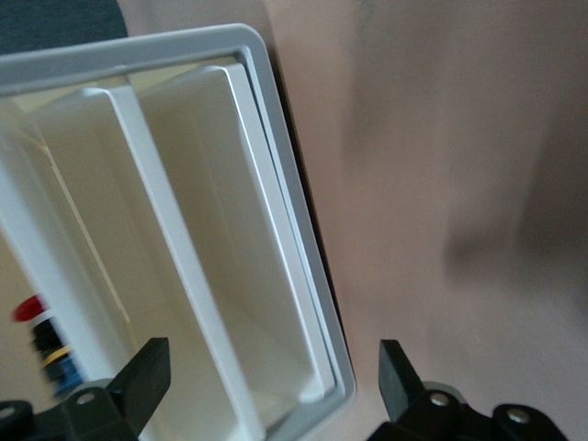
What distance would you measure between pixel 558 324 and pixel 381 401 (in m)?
0.170

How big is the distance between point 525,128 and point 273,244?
176 millimetres

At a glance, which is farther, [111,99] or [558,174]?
[111,99]

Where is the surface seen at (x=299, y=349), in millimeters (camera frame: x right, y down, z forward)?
(2, 103, 293)

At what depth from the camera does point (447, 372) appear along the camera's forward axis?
187 mm

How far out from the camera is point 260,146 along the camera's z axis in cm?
22.9

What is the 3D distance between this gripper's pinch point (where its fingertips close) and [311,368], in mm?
138

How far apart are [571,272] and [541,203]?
25mm

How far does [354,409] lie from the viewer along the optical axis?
313 mm

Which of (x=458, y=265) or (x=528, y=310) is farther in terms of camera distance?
(x=458, y=265)

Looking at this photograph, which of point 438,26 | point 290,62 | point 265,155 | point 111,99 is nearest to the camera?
point 438,26

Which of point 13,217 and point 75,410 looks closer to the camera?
point 75,410

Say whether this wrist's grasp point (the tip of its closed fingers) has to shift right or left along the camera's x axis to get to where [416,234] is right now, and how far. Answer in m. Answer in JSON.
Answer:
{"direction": "right", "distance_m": 0.068}

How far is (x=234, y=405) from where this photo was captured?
226mm

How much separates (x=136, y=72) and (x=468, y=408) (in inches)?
7.95

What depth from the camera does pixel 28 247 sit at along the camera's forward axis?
0.545 feet

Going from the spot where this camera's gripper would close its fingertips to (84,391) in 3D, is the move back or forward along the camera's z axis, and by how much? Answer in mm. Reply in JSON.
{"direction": "back", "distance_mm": 56}

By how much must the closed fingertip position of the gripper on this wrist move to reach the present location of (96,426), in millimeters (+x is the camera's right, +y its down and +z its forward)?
(-42, -9, -72)

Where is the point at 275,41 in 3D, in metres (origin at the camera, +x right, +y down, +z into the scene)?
(-0.013, -0.108, 0.210)

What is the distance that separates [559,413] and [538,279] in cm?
5.8

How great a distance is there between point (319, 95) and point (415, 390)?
5.94 inches

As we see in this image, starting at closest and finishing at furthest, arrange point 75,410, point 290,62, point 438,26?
1. point 75,410
2. point 438,26
3. point 290,62

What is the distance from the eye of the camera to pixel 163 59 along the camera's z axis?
18.3cm

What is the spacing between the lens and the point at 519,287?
0.440 ft

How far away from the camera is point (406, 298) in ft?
0.639

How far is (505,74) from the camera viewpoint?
4.39 inches

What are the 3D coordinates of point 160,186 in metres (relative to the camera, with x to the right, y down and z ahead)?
(-0.074, -0.021, 0.192)
